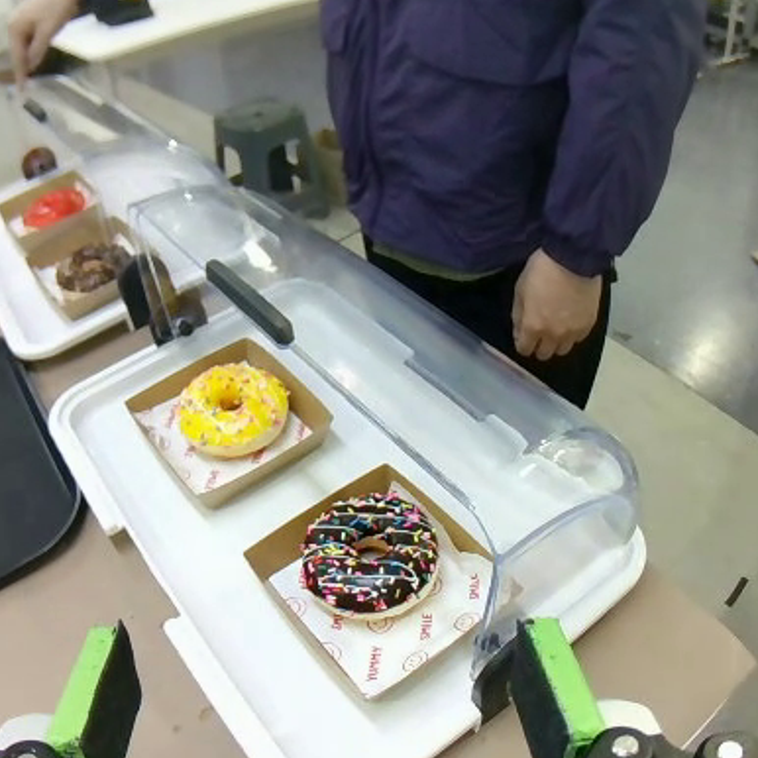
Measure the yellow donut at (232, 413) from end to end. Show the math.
True span ≈ 9.2 cm
Endpoints: (179, 410), (287, 410)
Apparent span = 287 - 179 = 108 px
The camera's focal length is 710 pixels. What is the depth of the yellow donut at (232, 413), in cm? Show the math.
Depth = focal length × true span / apparent span = 710 × 9.2 / 108 = 60.5 cm
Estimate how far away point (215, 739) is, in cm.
41.8
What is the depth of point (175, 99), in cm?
372.9
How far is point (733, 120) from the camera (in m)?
2.96
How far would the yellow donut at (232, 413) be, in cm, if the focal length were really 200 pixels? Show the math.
Depth = focal length × true span / apparent span = 200 × 9.2 / 108 = 17.0 cm
